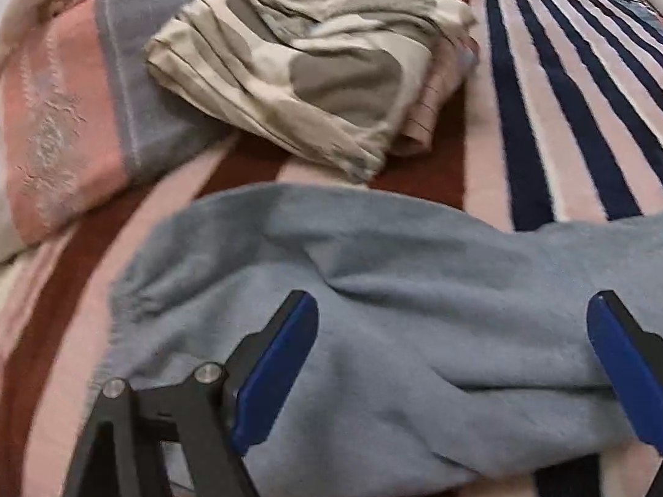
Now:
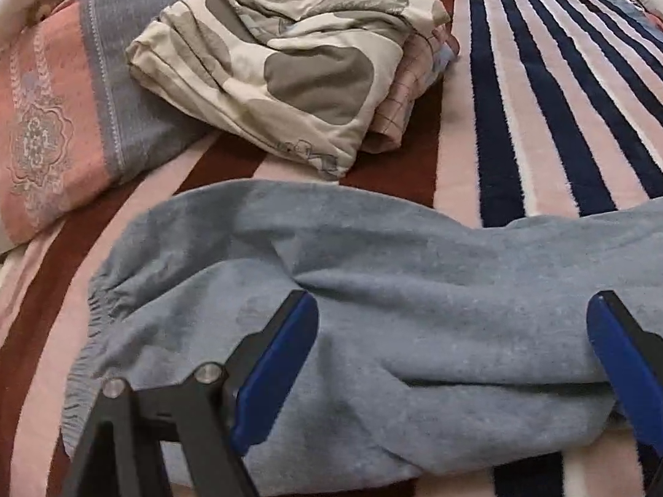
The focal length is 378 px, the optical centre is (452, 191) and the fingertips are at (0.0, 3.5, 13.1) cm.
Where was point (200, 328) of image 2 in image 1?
[232, 334]
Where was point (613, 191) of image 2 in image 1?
[638, 197]
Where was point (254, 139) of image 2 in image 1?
[278, 141]
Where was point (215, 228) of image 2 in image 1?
[246, 232]
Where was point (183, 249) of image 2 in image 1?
[211, 253]
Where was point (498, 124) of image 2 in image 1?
[521, 128]
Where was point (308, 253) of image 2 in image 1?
[345, 258]
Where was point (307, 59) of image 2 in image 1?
[333, 60]
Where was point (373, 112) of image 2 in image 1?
[403, 115]
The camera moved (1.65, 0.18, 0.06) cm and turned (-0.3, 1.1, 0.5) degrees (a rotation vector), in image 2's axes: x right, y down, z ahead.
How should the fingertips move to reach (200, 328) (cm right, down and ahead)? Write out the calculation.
Match in image 1: (232, 334)
Lens distortion: too large to triangulate
Depth ≈ 13.6 cm
Right of the camera ≈ -11.6 cm
Down from the camera ≈ 6.3 cm
Offset = (right, down, depth) − fingertips = (-11.6, 6.3, 13.6) − (0.0, 3.5, 13.1) = (-11.6, 2.8, 0.5) cm
Between the fingers? no
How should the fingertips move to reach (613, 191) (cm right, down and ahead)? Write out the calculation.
Match in image 1: (638, 197)
Lens distortion: too large to triangulate
Depth ≈ 28.2 cm
Right of the camera ≈ 12.8 cm
Down from the camera ≈ 0.1 cm
Offset = (right, down, depth) − fingertips = (12.8, 0.1, 28.2) − (0.0, 3.5, 13.1) = (12.8, -3.4, 15.1) cm
Between the fingers? no
